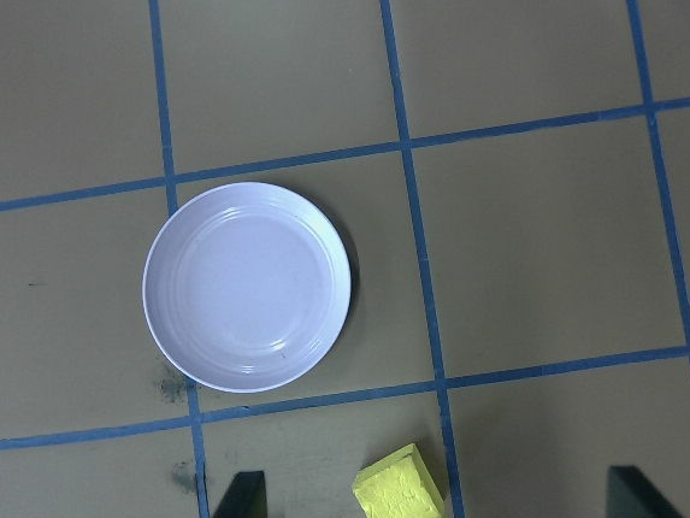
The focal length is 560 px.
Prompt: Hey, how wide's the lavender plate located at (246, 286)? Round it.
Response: around 20 centimeters

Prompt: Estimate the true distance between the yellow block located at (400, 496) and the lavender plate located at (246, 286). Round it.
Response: around 24 centimeters

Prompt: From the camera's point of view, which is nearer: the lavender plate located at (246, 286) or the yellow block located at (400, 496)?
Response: the yellow block

